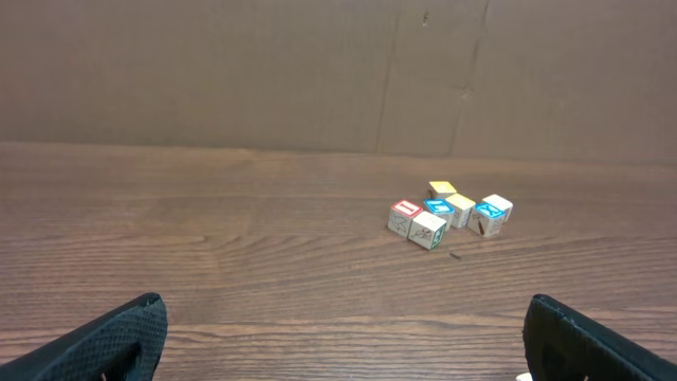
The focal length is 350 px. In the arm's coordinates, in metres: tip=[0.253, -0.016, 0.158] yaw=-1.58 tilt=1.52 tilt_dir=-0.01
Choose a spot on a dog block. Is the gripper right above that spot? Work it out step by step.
Dog block: at (485, 222)
Where the gripper would land: below the image
Offset right in the image ≈ 0.198 m
Offset up in the image ≈ 0.291 m
Image right, in the arm's axes = (cos(yaw), sin(yaw)) = (cos(-1.58), sin(-1.58)) = (-0.009, -1.000)
Image up, in the arm's axes = (-sin(yaw), cos(yaw)) = (1.000, -0.009)
Move = offset right · image right + offset up · image up = 0.198 · (-0.009, -1.000) + 0.291 · (1.000, -0.009) = (0.289, -0.201) m
New position = tip + move = (0.253, -0.016) + (0.289, -0.201) = (0.542, -0.217) m
Length of the move = √(0.289² + (-0.201)²) = 0.352 m
Lined up (within 0.02 m)? 0.352 ≥ 0.02, so no
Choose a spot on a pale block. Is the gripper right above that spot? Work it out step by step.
Pale block: at (426, 232)
Where the gripper would land: below the image
Offset right in the image ≈ 0.116 m
Offset up in the image ≈ 0.255 m
Image right, in the arm's axes = (cos(yaw), sin(yaw)) = (cos(-1.58), sin(-1.58)) = (-0.009, -1.000)
Image up, in the arm's axes = (-sin(yaw), cos(yaw)) = (1.000, -0.009)
Move = offset right · image right + offset up · image up = 0.116 · (-0.009, -1.000) + 0.255 · (1.000, -0.009) = (0.254, -0.118) m
New position = tip + move = (0.253, -0.016) + (0.254, -0.118) = (0.507, -0.134) m
Length of the move = √(0.254² + (-0.118)²) = 0.280 m
Lined up (within 0.02 m)? 0.280 ≥ 0.02, so no
